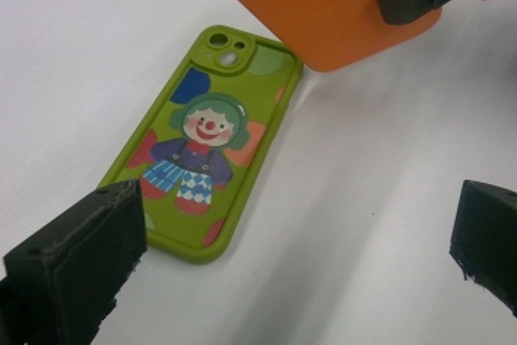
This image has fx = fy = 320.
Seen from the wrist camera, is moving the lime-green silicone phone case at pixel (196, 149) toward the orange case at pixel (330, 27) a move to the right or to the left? right
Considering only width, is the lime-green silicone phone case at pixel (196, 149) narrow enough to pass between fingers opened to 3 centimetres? no
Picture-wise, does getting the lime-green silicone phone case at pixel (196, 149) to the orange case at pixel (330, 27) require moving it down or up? up
